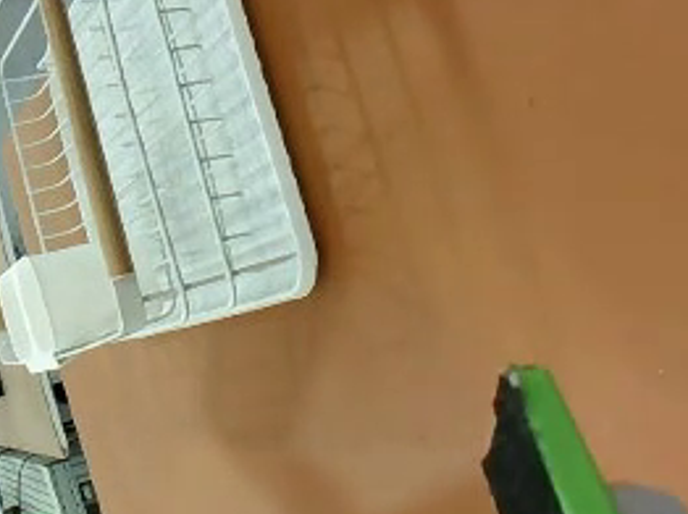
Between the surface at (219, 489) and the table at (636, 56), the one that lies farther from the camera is the surface at (219, 489).
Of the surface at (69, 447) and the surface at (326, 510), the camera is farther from the surface at (69, 447).
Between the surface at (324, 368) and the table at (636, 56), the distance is 349 mm.
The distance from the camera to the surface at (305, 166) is 607 mm.
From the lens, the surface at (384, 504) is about 610 mm away.
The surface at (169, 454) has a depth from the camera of 991 mm.
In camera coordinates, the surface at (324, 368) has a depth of 648 mm.
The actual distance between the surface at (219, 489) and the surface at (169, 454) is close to 136 mm.
